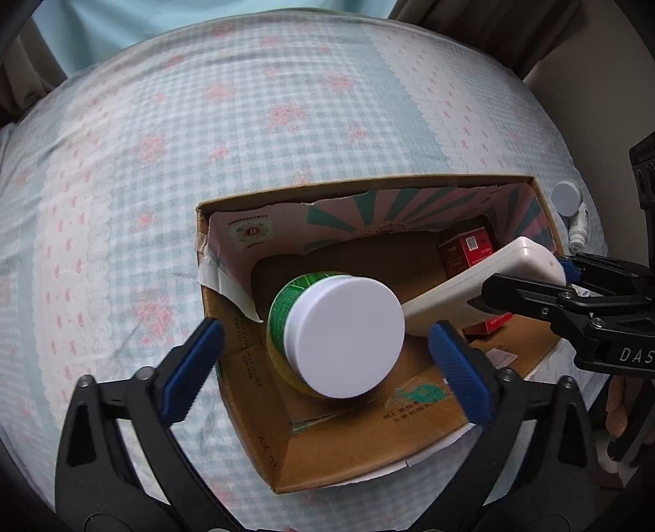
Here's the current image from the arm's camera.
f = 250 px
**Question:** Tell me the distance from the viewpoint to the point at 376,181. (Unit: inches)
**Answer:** Roughly 6.3 inches.

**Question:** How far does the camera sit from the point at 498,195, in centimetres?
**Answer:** Roughly 22.2 centimetres.

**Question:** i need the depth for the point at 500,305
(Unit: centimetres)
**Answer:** Roughly 11.6 centimetres.

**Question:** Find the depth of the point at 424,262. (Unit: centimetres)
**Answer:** Roughly 25.2 centimetres.

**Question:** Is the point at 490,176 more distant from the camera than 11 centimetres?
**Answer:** Yep.

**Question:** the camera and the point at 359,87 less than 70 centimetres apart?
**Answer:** Yep.

